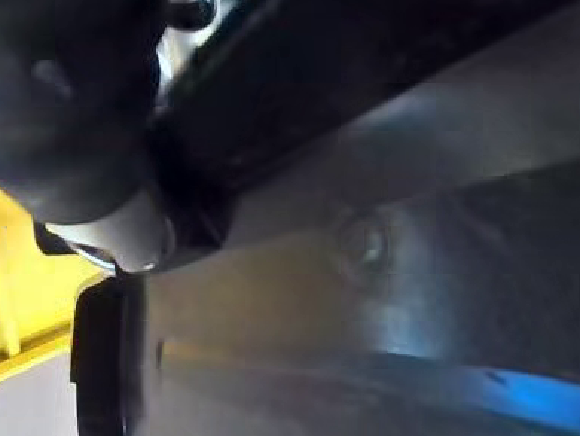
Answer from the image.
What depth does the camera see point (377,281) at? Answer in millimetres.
93 millimetres
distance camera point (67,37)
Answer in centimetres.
6.2 centimetres
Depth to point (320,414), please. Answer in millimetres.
103 millimetres
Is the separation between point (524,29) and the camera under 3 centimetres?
no
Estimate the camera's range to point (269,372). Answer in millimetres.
113 millimetres
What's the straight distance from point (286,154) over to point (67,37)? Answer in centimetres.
5.1 centimetres
